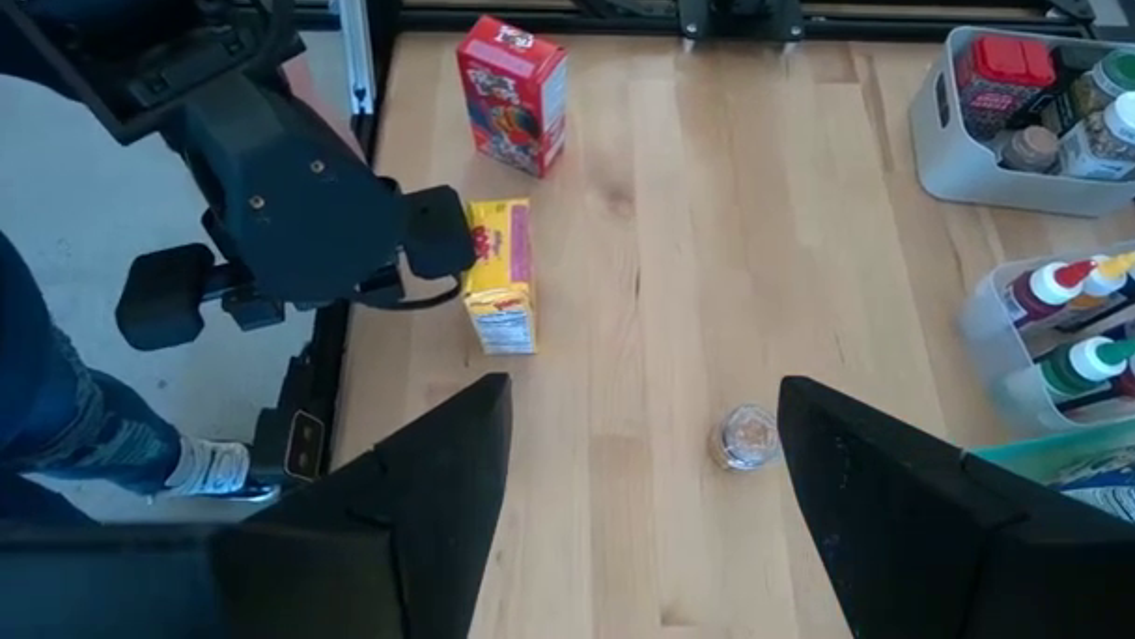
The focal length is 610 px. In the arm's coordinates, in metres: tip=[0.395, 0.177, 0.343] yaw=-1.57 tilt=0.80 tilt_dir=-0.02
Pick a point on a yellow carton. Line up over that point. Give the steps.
Yellow carton: at (499, 294)
Where the gripper would land: (602, 536)
Gap right in the image ≈ -0.066 m
Gap up in the image ≈ 0.131 m
Image right, in the arm's axes = (cos(yaw), sin(yaw)) = (cos(-1.57), sin(-1.57)) = (0.001, -1.000)
Image up, in the arm's axes = (-sin(yaw), cos(yaw)) = (1.000, 0.001)
Move = gap right · image right + gap up · image up = -0.066 · (0.001, -1.000) + 0.131 · (1.000, 0.001) = (0.131, 0.066) m
Target = tip + move = (0.395, 0.177) + (0.131, 0.066) = (0.526, 0.243) m
Length of the move = √(0.131² + 0.066²) = 0.147 m
Lined up before moving (within 0.02 m)? 0.147 ≥ 0.02, so no
